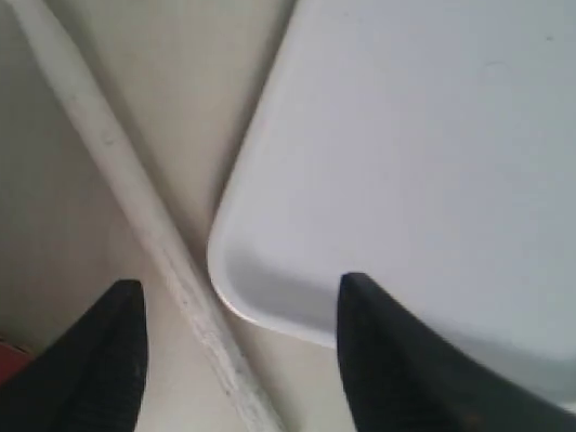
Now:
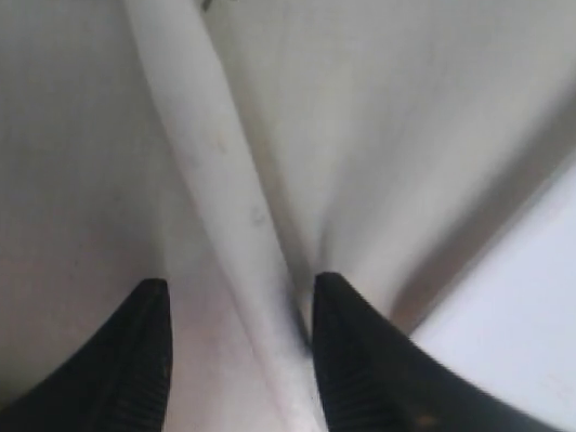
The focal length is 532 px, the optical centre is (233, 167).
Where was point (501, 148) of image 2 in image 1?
[238, 94]
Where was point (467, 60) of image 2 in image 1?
[198, 45]
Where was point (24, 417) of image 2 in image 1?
on the gripper
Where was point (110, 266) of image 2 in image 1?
[20, 213]
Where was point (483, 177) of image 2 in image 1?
[234, 113]
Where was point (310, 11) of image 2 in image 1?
[102, 32]
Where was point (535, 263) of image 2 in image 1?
[290, 166]
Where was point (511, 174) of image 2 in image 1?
[250, 109]
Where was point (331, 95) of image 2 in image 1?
[129, 78]
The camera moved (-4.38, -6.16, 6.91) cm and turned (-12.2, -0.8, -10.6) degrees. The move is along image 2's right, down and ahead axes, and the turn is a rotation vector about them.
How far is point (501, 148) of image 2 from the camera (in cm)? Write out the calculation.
In image 1: (238, 94)
Lens distortion: small
With the camera's turn undone = (238, 94) rotated by (12.2, 0.8, 10.6) degrees = (271, -23)
Disparity in x = 271 - 501 = -230 px
Pixels from centre = 271 - 233 = 38 px
Depth = (focal length * move right - pixels from centre * move ahead) / disparity = (532 * (-4.38) - 38 * 6.91) / (-230) = (-2330.16 - 262.58) / (-230) = -2592.74 / (-230) = 11.3 cm
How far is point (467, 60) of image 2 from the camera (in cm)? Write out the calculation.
In image 1: (198, 45)
Lens distortion: small
With the camera's turn undone = (198, 45) rotated by (12.2, 0.8, 10.6) degrees = (239, -86)
Disparity in x = 239 - 467 = -228 px
Pixels from centre = 239 - 233 = 6 px
Depth = (focal length * move right - pixels from centre * move ahead) / disparity = (532 * (-4.38) - 6 * 6.91) / (-228) = (-2330.16 - 41.46) / (-228) = -2371.62 / (-228) = 10.4 cm
